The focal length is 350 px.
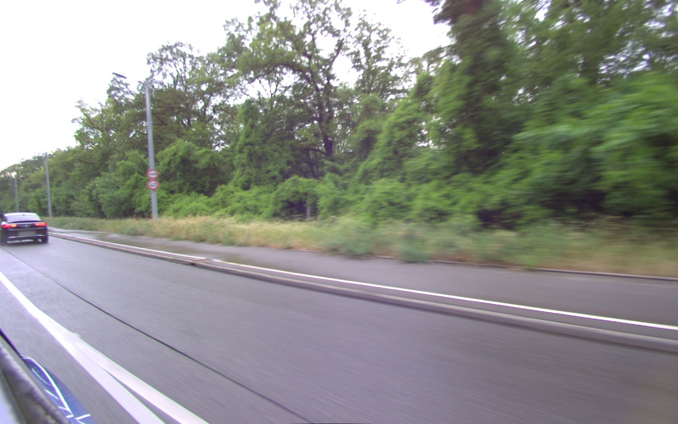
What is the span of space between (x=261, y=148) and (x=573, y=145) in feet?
70.9

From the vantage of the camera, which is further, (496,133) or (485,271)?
(496,133)

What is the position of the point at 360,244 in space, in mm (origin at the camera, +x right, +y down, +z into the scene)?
(739, 929, 9918)

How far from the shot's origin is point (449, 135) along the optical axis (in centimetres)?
1322

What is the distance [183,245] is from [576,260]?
13.7 m

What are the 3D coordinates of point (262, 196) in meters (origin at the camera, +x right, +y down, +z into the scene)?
(-4.96, -0.93, 24.44)

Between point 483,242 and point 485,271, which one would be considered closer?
point 485,271

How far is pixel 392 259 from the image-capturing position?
8.86 metres

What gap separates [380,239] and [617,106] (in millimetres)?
5971

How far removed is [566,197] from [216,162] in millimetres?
25867

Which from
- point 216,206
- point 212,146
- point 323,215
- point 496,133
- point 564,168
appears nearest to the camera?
point 564,168

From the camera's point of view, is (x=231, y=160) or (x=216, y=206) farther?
(x=231, y=160)

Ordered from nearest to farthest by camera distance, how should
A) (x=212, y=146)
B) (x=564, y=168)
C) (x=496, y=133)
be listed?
(x=564, y=168) → (x=496, y=133) → (x=212, y=146)

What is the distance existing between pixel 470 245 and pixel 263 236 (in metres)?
7.80

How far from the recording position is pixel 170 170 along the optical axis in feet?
102

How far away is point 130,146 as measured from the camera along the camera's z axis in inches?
1461

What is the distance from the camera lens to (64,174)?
60.1 metres

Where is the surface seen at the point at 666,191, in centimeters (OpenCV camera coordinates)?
(626, -36, 664)

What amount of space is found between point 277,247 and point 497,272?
7.47 metres

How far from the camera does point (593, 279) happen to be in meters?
5.99

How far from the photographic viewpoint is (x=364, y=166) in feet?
65.0

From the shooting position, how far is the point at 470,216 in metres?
10.1

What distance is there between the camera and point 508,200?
35.4 feet
